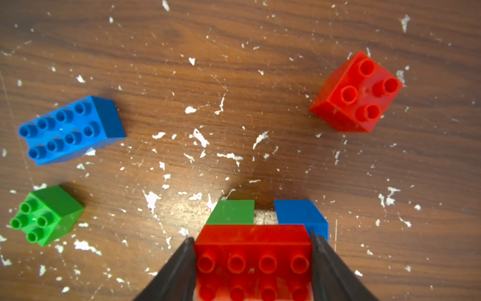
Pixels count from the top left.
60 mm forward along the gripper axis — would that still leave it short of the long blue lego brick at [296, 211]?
No

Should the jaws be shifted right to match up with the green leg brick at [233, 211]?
No

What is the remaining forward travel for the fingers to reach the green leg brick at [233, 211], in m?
0.029 m along the approach axis.

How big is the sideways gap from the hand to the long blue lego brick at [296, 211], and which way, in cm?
Something like 3.4 cm right.

